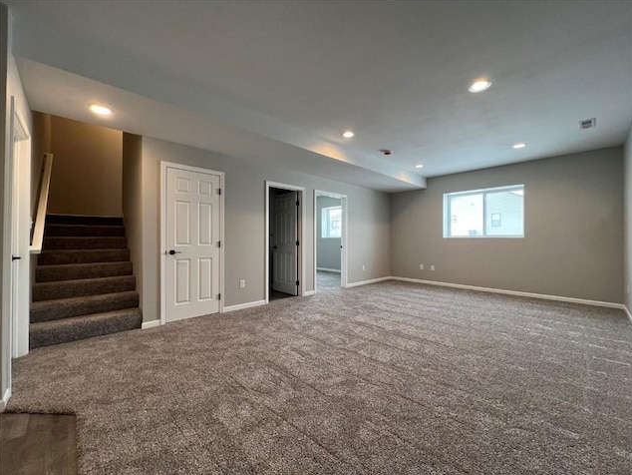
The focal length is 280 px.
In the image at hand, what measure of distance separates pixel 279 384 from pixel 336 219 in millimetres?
7521

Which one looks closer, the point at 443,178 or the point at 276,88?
the point at 276,88

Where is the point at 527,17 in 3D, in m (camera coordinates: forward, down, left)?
(1.89, -1.49, -1.44)

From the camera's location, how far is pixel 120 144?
6.13 meters

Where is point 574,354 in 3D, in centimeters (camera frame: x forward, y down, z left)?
(279, 117, -258)

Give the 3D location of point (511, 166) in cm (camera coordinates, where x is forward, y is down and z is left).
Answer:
(566, -145, -397)

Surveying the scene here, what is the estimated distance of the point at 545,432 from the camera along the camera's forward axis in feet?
5.51

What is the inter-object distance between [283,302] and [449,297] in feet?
10.4

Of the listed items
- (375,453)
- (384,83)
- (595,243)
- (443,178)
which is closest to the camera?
(375,453)

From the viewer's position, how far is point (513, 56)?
2290mm

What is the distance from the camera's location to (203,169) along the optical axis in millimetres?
4137

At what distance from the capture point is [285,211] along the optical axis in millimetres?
5919

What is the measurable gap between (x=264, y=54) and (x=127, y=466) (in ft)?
9.38

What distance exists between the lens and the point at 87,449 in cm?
151

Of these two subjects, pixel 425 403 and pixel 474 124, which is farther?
pixel 474 124

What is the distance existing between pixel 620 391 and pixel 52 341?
5.20m

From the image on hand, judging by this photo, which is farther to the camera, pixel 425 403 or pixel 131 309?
pixel 131 309

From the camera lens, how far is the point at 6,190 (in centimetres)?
186

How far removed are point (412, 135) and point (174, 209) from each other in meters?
3.54

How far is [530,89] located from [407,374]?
302 centimetres

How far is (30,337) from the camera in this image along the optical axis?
2.84 m

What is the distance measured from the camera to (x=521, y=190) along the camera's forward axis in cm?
562

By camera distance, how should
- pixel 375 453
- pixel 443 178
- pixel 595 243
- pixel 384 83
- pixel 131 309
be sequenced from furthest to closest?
pixel 443 178, pixel 595 243, pixel 131 309, pixel 384 83, pixel 375 453
